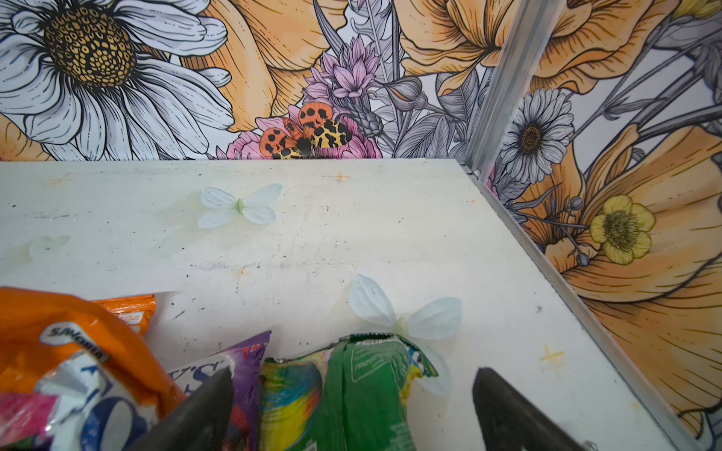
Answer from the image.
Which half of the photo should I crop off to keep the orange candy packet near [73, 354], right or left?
right

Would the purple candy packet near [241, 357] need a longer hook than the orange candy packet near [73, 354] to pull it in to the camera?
yes

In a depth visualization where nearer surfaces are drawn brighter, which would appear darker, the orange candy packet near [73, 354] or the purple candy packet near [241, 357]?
the purple candy packet

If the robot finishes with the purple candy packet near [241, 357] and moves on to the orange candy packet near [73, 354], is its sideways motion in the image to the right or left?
left

